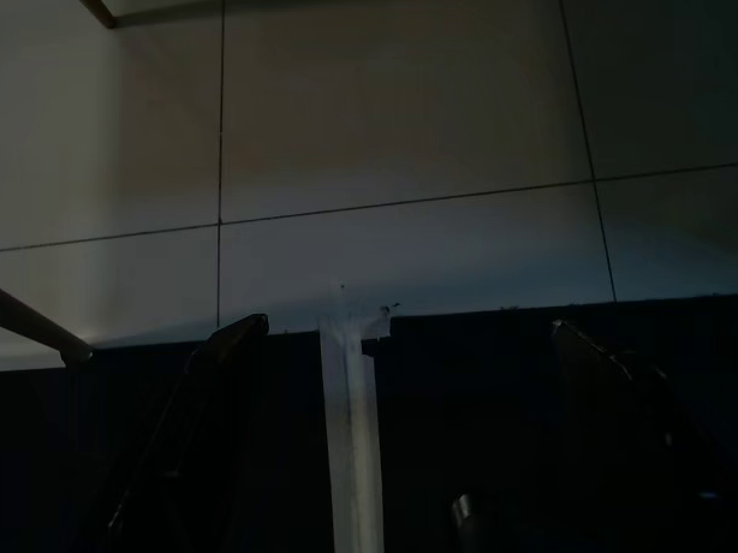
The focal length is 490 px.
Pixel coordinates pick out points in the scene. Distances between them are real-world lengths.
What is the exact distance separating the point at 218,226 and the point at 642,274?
1.828 ft

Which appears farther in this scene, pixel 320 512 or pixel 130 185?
pixel 130 185

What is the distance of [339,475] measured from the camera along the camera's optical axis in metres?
0.575

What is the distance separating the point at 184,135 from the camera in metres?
0.752

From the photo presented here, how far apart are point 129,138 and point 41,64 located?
8.91 inches

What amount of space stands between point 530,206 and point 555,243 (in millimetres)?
59

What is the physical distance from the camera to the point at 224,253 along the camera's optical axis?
0.673 meters

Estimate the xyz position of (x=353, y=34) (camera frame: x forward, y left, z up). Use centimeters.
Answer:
(77.9, 2.4, 38.5)

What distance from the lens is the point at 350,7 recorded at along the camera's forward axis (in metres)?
0.792

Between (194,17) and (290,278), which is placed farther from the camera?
(194,17)

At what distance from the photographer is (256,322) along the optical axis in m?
0.107

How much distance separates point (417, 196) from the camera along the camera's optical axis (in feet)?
2.171

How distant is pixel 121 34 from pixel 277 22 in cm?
26.2

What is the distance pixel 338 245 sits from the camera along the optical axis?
2.143 feet

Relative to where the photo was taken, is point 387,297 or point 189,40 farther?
point 189,40

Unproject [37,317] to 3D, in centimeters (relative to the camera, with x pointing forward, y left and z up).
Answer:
(53.5, 36.2, -4.5)

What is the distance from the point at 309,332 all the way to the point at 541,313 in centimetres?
28.7

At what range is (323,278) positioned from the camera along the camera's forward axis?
2.107 feet

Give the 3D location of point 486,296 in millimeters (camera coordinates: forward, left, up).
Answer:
(609, -145, -25)

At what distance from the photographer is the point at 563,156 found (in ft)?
2.146

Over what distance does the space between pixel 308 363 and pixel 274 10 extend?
1.895 feet
